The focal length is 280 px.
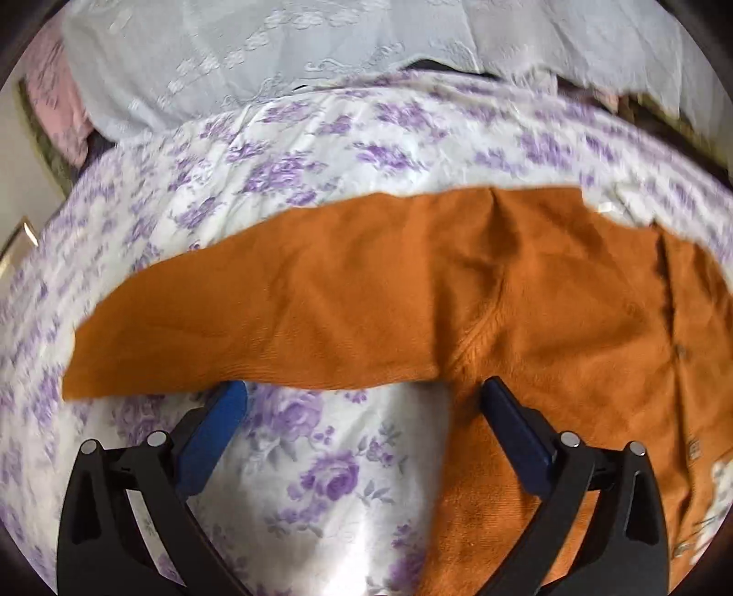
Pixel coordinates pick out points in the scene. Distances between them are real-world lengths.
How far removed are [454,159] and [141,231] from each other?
29.7 cm

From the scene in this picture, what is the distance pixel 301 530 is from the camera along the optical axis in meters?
0.075

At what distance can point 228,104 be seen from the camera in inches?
17.24

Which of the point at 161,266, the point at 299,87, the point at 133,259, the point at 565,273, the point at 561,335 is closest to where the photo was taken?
the point at 561,335

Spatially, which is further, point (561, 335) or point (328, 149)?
point (328, 149)

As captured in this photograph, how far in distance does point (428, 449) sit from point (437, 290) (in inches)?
2.97

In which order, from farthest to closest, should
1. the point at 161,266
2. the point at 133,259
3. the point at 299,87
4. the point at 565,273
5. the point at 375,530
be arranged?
the point at 299,87, the point at 133,259, the point at 161,266, the point at 565,273, the point at 375,530

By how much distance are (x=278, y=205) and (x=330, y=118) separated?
0.502ft

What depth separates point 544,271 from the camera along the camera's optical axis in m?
0.136

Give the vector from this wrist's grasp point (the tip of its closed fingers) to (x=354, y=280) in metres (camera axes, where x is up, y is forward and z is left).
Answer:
(0.044, 0.001, 0.003)

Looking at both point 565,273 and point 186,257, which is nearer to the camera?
point 565,273

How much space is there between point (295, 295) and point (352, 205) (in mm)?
70

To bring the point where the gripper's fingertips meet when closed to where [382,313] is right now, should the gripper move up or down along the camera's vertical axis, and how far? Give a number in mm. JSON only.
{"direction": "up", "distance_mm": 29}

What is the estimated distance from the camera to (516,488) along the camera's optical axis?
0.259 feet

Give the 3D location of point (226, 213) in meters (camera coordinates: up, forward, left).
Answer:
(0.066, 0.189, 0.104)

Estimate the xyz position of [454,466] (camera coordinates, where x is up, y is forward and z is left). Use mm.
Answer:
(-61, 87, -34)

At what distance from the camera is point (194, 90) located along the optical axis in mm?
395

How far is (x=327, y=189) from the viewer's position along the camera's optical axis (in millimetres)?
187

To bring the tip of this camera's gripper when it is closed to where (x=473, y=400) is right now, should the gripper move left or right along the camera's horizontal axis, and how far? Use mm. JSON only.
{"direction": "right", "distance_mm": 44}

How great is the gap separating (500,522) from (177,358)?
0.162 meters

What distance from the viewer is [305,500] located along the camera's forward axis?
82mm

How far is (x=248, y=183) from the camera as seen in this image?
0.211 metres

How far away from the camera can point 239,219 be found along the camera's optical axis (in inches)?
7.09

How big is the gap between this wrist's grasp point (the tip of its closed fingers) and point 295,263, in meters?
0.062

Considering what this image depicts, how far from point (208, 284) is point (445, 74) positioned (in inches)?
16.24

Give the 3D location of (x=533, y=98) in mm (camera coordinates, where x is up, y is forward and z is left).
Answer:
(272, 251, -229)

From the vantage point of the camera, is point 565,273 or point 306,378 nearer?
point 306,378
